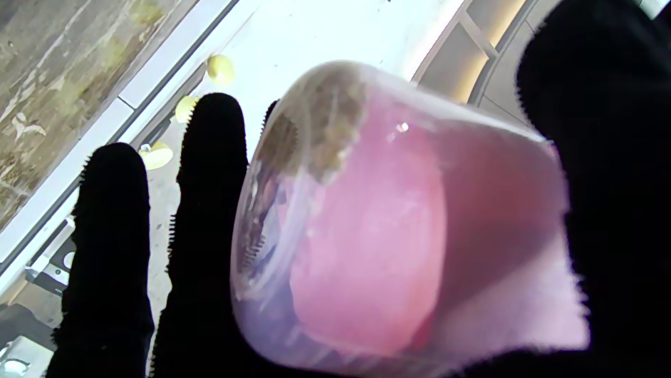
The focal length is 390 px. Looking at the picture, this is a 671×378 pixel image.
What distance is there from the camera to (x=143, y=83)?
481mm

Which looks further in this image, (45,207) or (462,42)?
(462,42)

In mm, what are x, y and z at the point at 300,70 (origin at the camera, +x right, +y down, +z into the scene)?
(-57, -189, 606)

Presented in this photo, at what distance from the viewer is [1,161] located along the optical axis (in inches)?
10.32

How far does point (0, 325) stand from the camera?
0.447 meters

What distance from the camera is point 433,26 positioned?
72.8 cm

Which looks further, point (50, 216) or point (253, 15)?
point (253, 15)

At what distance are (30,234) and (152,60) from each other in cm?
26.3

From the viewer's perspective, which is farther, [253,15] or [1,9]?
[253,15]

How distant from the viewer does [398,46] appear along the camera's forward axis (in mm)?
692

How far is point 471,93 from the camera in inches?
30.57

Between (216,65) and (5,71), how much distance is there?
363 millimetres

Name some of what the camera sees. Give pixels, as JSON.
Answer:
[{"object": "cup", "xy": [385, 226]}]

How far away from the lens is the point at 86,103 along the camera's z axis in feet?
1.152

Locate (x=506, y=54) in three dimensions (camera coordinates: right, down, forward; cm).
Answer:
(35.2, -27.9, 82.2)

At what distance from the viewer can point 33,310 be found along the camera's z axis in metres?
0.466

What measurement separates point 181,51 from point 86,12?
29.5 cm

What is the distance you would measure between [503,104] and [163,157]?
2.174 feet
